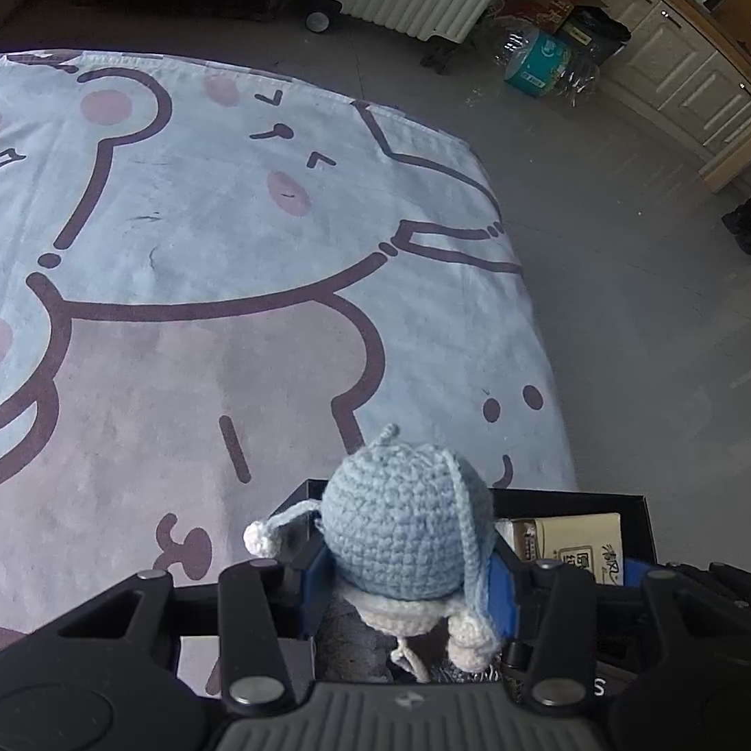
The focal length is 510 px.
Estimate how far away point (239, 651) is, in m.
0.069
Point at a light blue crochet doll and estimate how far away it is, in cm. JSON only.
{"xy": [401, 526], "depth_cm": 12.0}
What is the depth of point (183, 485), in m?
0.228
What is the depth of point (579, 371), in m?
0.683
